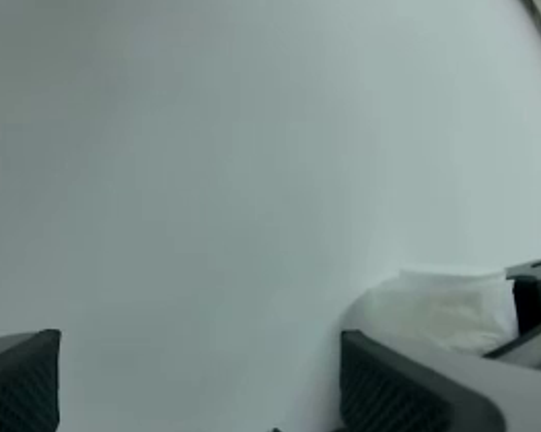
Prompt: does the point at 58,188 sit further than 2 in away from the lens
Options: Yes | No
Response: Yes

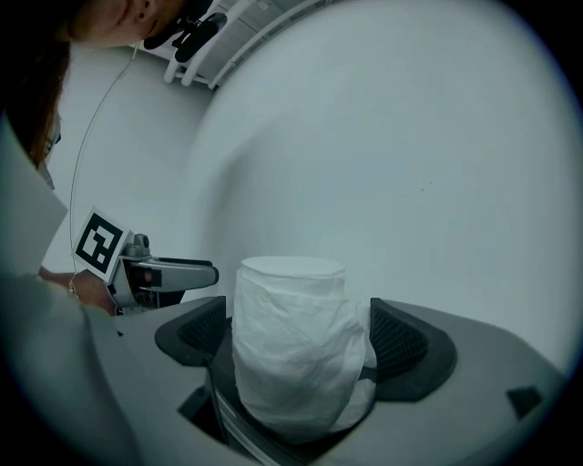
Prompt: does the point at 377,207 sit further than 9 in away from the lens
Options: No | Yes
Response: No

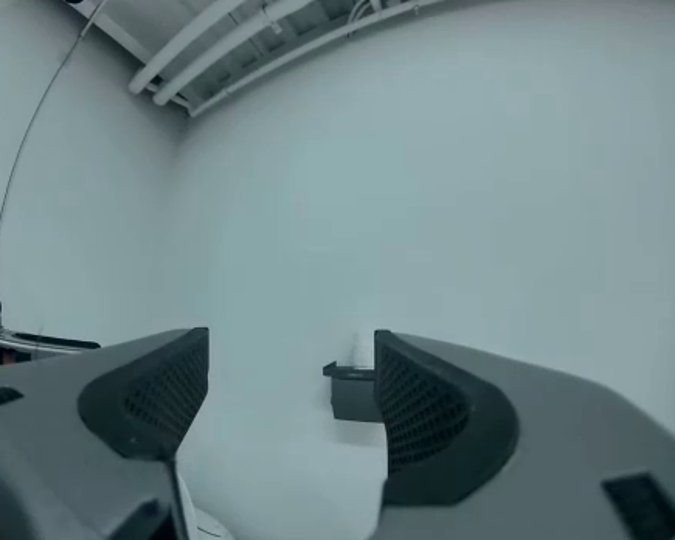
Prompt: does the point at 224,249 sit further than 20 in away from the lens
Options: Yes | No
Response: Yes

